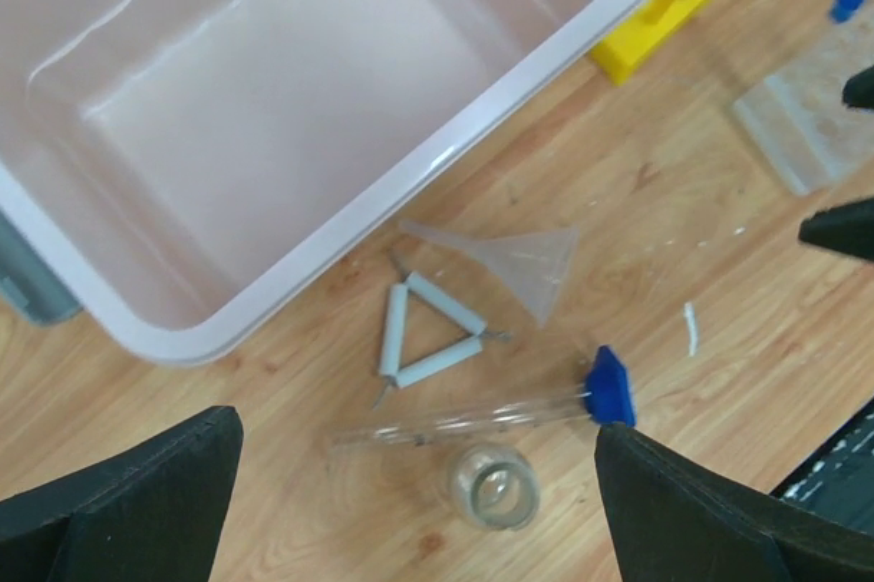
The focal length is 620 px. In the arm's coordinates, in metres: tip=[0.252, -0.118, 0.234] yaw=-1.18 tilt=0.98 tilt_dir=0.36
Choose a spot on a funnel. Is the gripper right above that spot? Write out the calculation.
Funnel: pixel (527, 258)
Spot straight below the gripper: (400, 419)
Error right in the picture ~ 0.077 m
Error up in the picture ~ 0.099 m
Picture right, in the arm's axes = (cos(yaw), sin(yaw)) = (cos(-1.18), sin(-1.18)) = (0.381, -0.925)
Picture up, in the arm's axes = (-sin(yaw), cos(yaw)) = (0.925, 0.381)
Move = error right * picture right + error up * picture up = 0.077 * (0.381, -0.925) + 0.099 * (0.925, 0.381) = (0.121, -0.034) m
Target = tip + move = (0.252, -0.118) + (0.121, -0.034) = (0.373, -0.152) m
Distance to move = sqrt(0.121**2 + (-0.034)**2) = 0.126 m
Lined up (within 0.02 m)? 0.126 >= 0.02, so no
